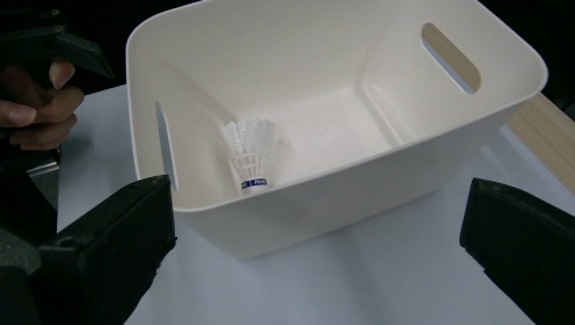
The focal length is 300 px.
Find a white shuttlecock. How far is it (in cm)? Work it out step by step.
Location: (250, 140)
Edge pixels: (231, 156), (271, 156)
Size in pixels = 271 - 231 = 40 px
True size ≈ 4.3 cm
Distance from the camera = focal length · true size / size in pixels = 300 · 4.3 / 40 = 32.2 cm
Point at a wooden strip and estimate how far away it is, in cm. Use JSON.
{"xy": [540, 123], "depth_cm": 36.8}
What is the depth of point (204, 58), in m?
0.28
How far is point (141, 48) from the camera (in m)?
0.23
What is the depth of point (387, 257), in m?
0.27
